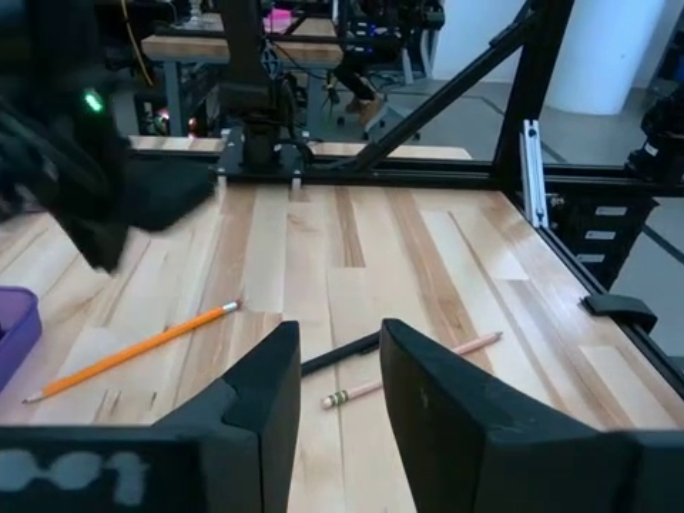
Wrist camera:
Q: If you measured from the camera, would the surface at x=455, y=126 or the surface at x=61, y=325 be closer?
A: The surface at x=61, y=325
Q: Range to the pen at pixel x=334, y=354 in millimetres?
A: 383 mm
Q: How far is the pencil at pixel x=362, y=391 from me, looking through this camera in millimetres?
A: 361 mm
